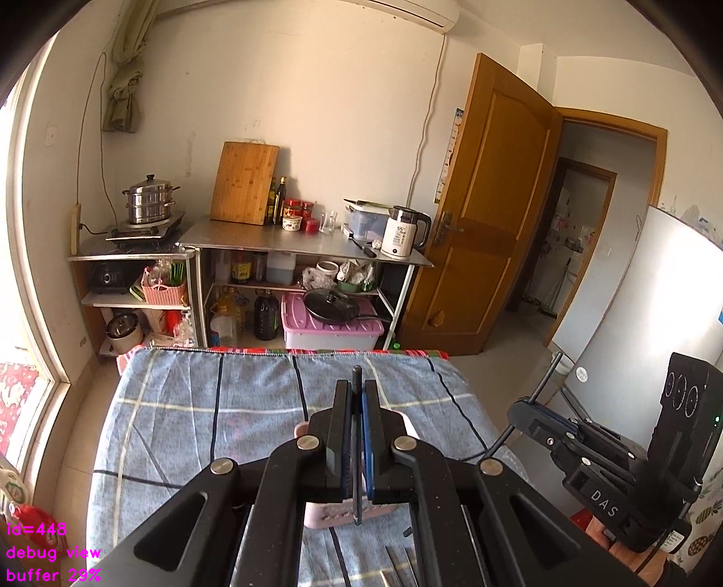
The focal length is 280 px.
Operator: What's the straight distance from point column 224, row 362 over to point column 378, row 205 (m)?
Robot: Approximately 1.18 m.
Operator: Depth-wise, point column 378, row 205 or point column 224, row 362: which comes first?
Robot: Point column 224, row 362.
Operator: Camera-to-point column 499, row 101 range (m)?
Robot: Approximately 1.01 m.
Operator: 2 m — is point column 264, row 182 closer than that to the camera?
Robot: Yes.
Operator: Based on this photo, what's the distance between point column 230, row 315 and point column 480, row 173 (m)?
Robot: Approximately 1.58 m.
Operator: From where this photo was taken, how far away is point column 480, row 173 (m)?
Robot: Approximately 1.23 m.
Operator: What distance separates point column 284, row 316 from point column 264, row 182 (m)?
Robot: Approximately 0.72 m.
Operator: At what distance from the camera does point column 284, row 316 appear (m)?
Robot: Approximately 1.40 m.
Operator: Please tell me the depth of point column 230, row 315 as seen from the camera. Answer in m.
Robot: Approximately 1.44 m.
